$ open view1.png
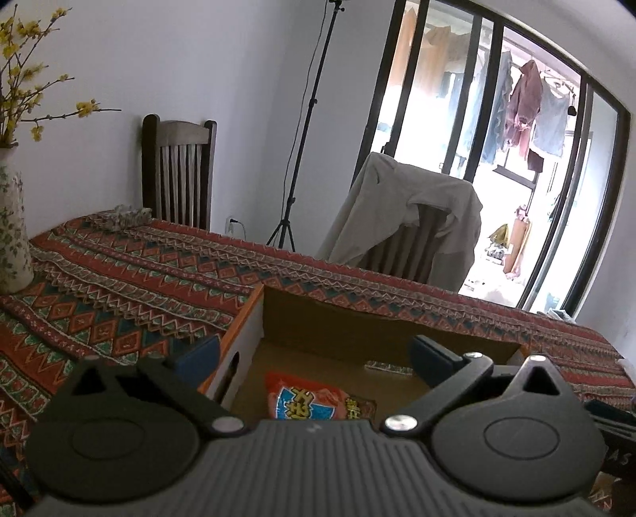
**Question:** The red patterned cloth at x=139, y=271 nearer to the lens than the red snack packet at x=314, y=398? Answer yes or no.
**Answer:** no

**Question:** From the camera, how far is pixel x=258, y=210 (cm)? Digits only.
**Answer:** 184.7

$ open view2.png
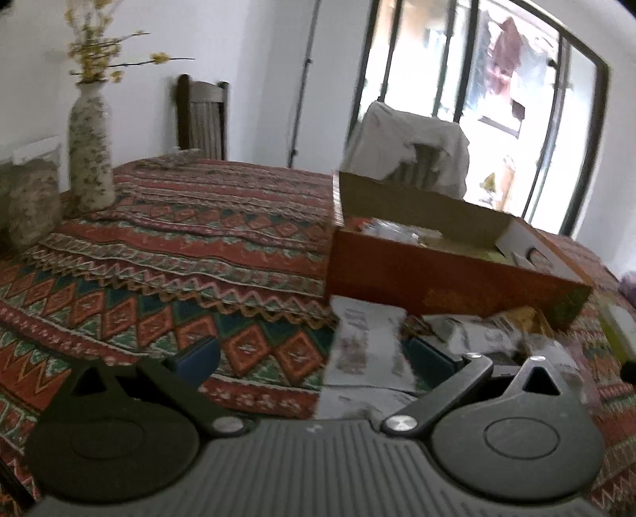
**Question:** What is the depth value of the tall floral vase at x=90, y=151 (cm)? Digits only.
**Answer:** 30.1

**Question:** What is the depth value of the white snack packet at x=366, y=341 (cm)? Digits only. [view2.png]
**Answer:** 20.2

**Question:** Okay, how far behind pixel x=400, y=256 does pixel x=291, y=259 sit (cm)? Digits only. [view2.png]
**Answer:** 8.7

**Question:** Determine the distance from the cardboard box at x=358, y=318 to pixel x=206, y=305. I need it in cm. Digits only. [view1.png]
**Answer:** 19.3

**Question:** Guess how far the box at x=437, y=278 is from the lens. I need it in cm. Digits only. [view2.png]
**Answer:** 23.8

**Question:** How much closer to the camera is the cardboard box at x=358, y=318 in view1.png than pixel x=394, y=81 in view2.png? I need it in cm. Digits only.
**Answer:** 144.2

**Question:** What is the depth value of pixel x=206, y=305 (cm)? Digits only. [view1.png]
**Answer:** 36.2

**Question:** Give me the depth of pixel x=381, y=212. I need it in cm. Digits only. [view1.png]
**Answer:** 107.1

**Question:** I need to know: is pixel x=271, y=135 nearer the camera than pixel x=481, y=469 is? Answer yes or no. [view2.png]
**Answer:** no

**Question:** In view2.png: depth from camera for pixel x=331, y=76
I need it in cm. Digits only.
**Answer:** 163.9

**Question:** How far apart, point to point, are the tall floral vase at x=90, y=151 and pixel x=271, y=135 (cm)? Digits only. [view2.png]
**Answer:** 165.0

